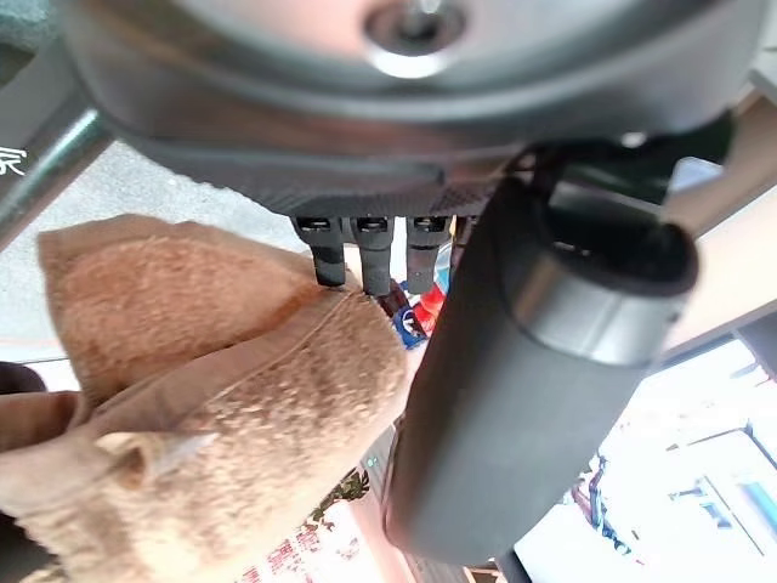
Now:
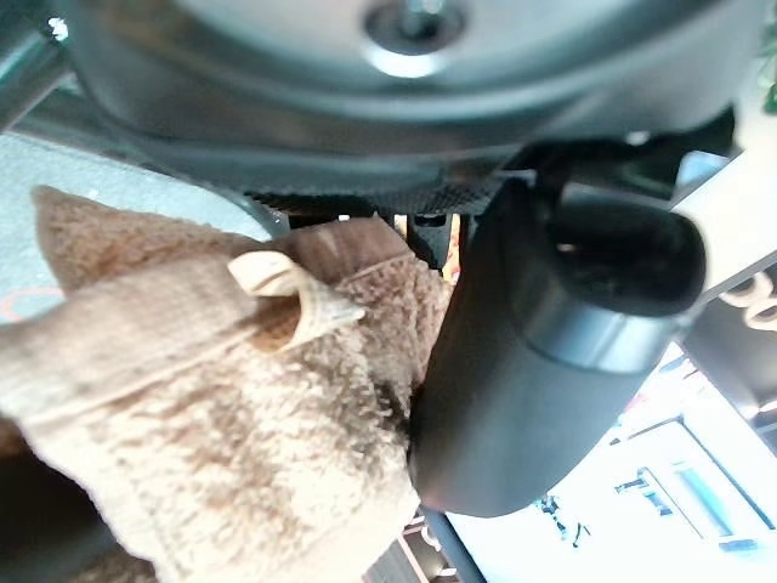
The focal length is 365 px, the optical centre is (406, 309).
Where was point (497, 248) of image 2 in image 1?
on the gripper
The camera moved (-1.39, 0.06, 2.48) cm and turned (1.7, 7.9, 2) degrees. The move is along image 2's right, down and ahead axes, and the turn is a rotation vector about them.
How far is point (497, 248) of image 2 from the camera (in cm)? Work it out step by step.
In image 1: it moves with the camera, so can't triangulate
Depth ≈ 6.0 cm
